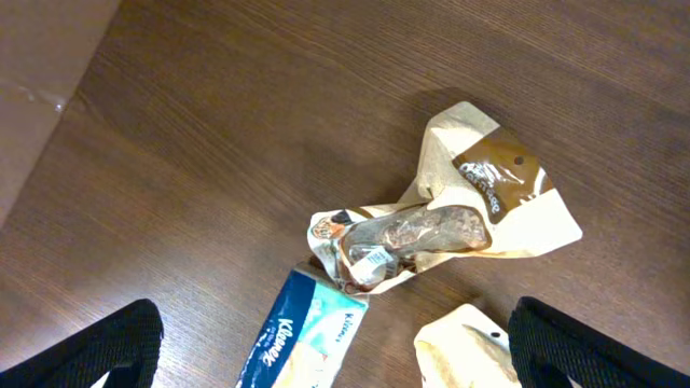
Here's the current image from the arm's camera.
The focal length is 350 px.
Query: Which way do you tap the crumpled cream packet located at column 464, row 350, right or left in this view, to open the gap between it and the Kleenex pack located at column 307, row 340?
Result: Right
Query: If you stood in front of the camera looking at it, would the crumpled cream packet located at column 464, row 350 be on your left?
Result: Yes
